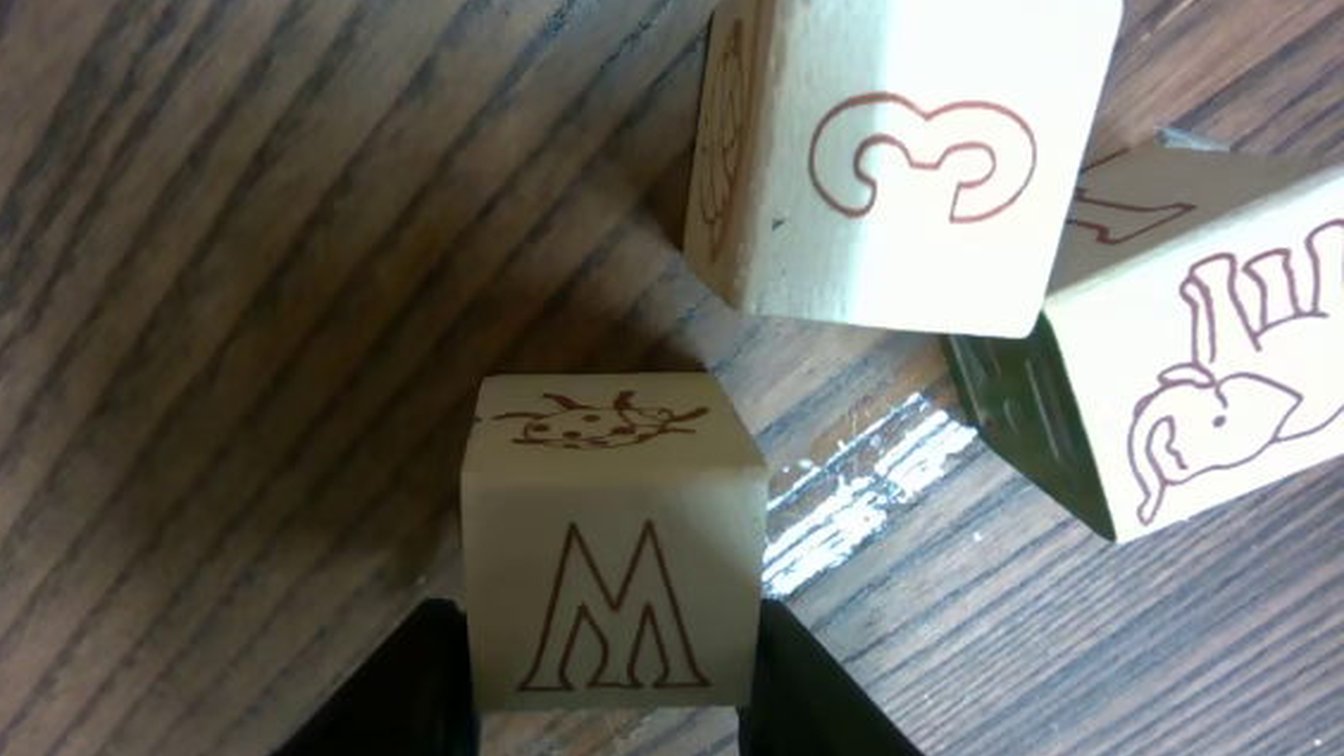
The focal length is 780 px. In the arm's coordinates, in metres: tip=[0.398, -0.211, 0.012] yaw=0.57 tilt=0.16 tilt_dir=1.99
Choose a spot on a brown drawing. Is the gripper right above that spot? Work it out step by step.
Brown drawing: at (1245, 399)
Spot straight below the gripper: (576, 643)
Gap right in the picture ≈ 0.064 m
Gap up in the picture ≈ 0.037 m
Picture right, in the arm's axes = (cos(yaw), sin(yaw)) = (cos(0.57), sin(0.57)) = (0.842, 0.540)
Picture up, in the arm's axes = (-sin(yaw), cos(yaw)) = (-0.540, 0.842)
Move = gap right × picture right + gap up × picture up = 0.064 × (0.842, 0.540) + 0.037 × (-0.540, 0.842) = (0.034, 0.066) m
Goal = tip + move = (0.398, -0.211) + (0.034, 0.066) = (0.432, -0.145) m
Length of the move = √(0.034² + 0.066²) = 0.074 m
Lined up (within 0.02 m)? 0.074 ≥ 0.02, so no
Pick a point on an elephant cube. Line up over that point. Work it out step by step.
Elephant cube: at (1161, 401)
Spot straight below the gripper: (576, 643)
Gap right in the picture ≈ 0.056 m
Gap up in the picture ≈ 0.037 m
Picture right, in the arm's axes = (cos(yaw), sin(yaw)) = (cos(0.57), sin(0.57)) = (0.842, 0.540)
Picture up, in the arm's axes = (-sin(yaw), cos(yaw)) = (-0.540, 0.842)
Move = gap right × picture right + gap up × picture up = 0.056 × (0.842, 0.540) + 0.037 × (-0.540, 0.842) = (0.027, 0.061) m
Goal = tip + move = (0.398, -0.211) + (0.027, 0.061) = (0.425, -0.150) m
Length of the move = √(0.027² + 0.061²) = 0.067 m
Lined up already (within 0.02 m)? 0.067 ≥ 0.02, so no
